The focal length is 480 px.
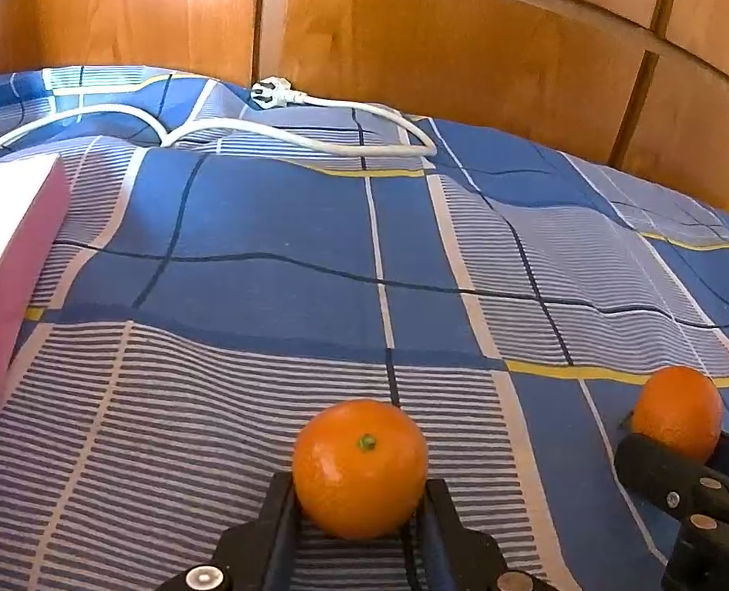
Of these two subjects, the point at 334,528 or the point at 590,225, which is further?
the point at 590,225

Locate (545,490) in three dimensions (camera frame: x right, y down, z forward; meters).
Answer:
(0.056, 0.058, 0.128)

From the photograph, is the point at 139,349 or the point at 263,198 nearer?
the point at 139,349

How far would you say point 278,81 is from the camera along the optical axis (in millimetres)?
394

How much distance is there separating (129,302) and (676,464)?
198mm

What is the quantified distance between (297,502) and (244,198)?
0.566ft

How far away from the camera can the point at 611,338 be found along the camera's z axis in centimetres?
20.0

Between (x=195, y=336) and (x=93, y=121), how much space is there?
0.28 metres

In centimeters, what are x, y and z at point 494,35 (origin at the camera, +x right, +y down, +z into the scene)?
(12.3, -25.4, 39.4)

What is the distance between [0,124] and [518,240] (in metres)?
0.46

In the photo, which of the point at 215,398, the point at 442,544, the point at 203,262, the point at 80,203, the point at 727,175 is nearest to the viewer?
the point at 442,544

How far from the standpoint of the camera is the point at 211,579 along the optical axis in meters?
0.07

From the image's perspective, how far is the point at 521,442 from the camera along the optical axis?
0.14 metres

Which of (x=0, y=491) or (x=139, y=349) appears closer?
(x=0, y=491)

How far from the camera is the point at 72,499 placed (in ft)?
0.32

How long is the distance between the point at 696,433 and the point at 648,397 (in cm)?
2.3

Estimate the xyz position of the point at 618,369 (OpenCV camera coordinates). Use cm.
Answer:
(11.0, 2.9, 18.2)

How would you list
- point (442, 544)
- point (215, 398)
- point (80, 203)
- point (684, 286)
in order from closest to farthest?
point (442, 544) < point (215, 398) < point (80, 203) < point (684, 286)

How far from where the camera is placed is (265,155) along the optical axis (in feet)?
0.90

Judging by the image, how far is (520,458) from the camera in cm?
13.8

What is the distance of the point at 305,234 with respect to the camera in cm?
22.2

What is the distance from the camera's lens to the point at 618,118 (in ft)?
1.46

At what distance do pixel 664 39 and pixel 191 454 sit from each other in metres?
0.57
